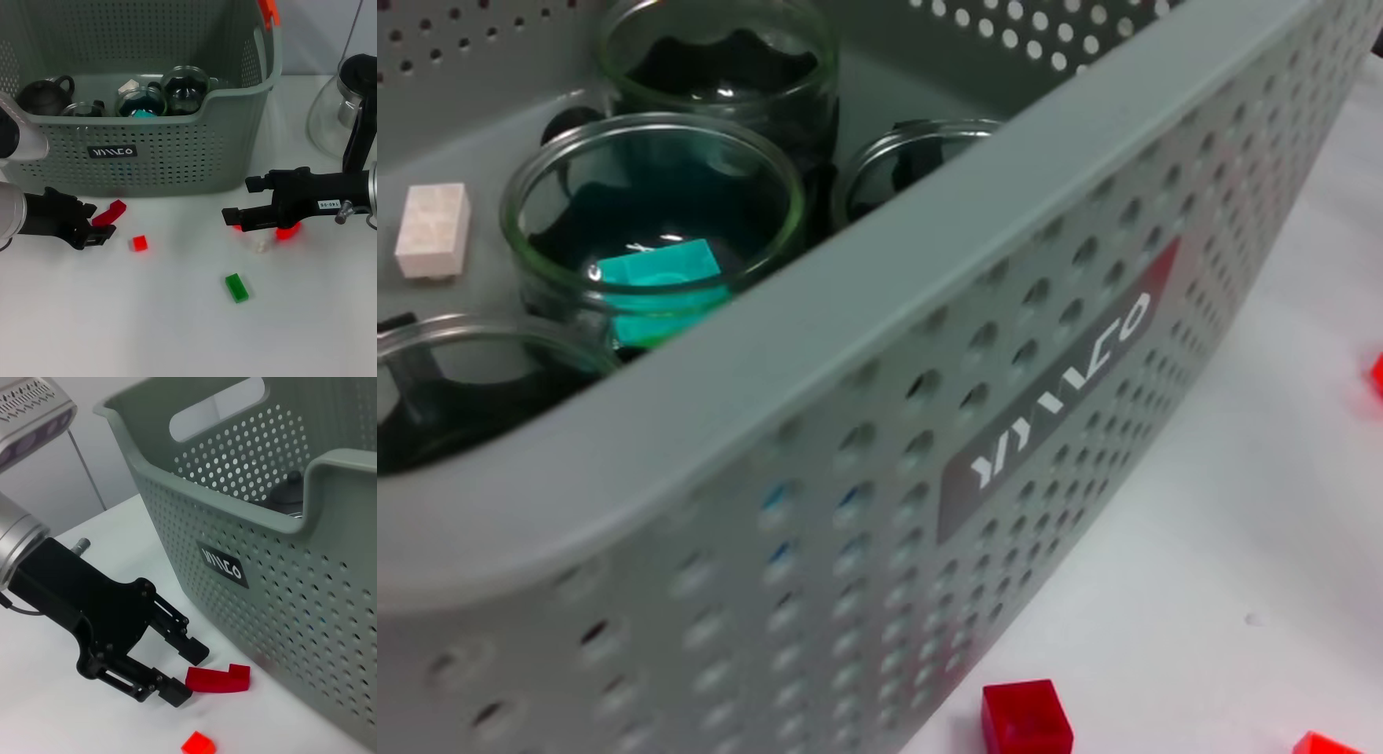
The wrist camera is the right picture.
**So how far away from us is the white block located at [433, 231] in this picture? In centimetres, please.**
Around 28.6 cm

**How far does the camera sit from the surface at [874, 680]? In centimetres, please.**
Around 15.0 cm

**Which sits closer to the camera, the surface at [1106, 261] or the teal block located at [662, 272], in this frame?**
The surface at [1106, 261]

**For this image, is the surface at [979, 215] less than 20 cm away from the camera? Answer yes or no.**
Yes

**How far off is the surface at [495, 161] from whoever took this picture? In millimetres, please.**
Around 323 mm

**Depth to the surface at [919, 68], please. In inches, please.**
Around 14.1 in

